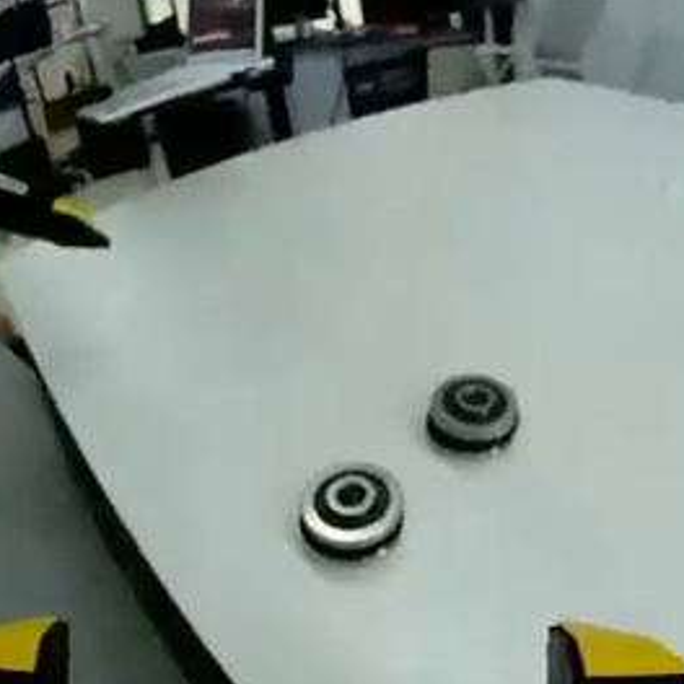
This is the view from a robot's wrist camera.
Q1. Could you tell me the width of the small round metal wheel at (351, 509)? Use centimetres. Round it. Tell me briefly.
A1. The real width of the small round metal wheel at (351, 509) is roughly 4cm.

